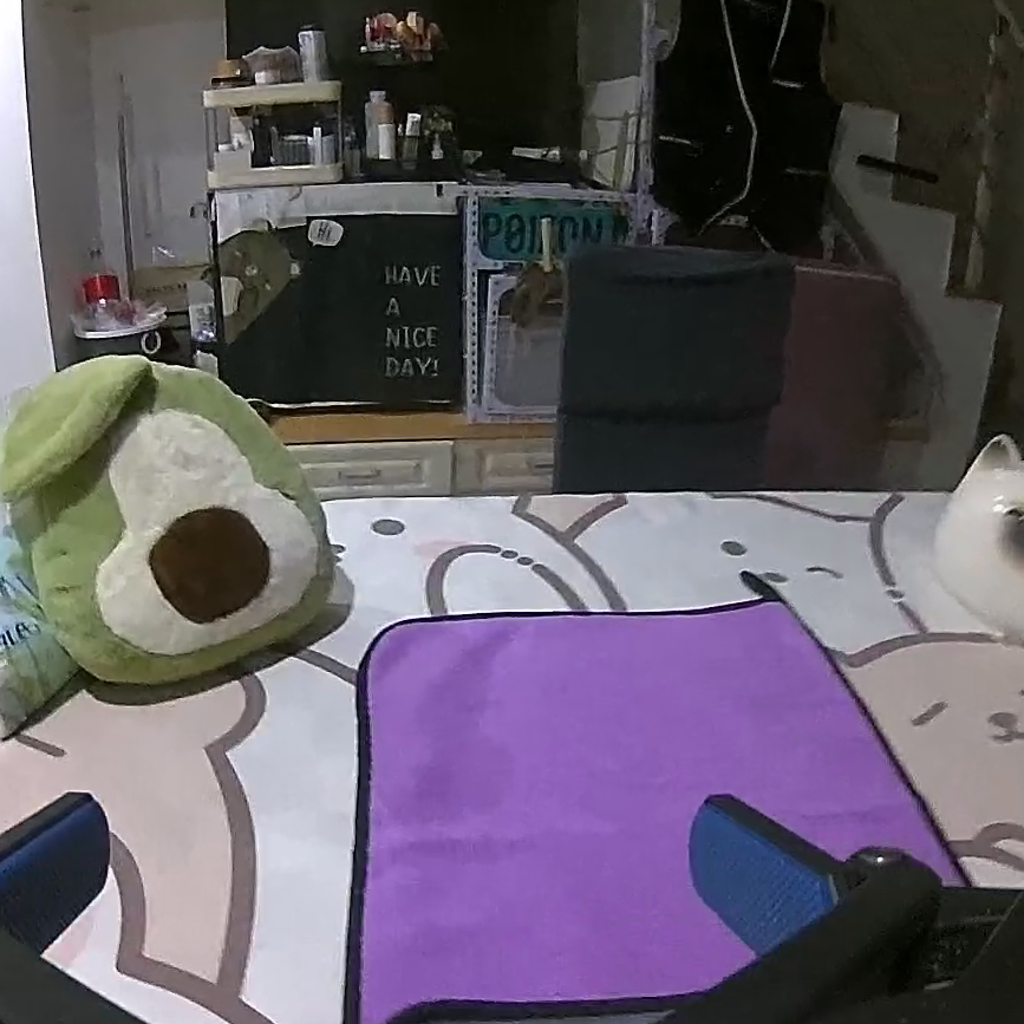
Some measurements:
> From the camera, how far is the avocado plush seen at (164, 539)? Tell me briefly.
The z-distance from the camera to the avocado plush seen at (164, 539) is 45.5cm.
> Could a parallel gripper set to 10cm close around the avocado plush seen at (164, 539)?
no
